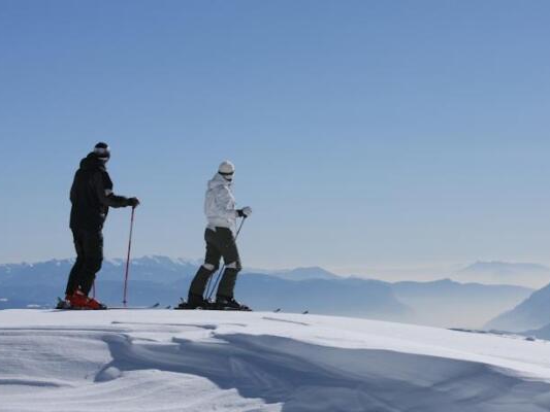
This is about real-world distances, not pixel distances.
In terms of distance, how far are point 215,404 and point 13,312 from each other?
606 cm

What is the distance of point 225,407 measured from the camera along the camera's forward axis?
5.72 meters

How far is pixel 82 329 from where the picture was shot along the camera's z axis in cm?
739

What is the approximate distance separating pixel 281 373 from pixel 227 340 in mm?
781

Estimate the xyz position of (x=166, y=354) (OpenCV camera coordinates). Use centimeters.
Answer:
(-99, 136, 667)

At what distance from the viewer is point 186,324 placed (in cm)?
780

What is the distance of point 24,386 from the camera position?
19.9 feet

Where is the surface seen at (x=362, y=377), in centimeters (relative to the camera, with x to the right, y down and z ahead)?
(74, 146, 617)

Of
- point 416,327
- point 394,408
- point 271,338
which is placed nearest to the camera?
point 394,408

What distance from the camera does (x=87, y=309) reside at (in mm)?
11690

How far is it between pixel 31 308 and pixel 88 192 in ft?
7.07

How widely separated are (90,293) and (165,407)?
7.03 metres

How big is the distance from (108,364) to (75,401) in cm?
73

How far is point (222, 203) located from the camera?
42.1 feet

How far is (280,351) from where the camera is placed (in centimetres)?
664

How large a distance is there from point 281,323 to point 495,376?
3517mm

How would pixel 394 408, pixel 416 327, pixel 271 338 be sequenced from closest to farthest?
pixel 394 408
pixel 271 338
pixel 416 327

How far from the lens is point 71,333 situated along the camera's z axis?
714 centimetres

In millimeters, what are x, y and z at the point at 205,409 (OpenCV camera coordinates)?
(-537, 1582, 5668)

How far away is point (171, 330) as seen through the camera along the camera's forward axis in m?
7.60

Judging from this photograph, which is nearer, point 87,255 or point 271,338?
point 271,338

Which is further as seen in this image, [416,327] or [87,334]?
[416,327]

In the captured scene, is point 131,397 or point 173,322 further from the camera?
point 173,322
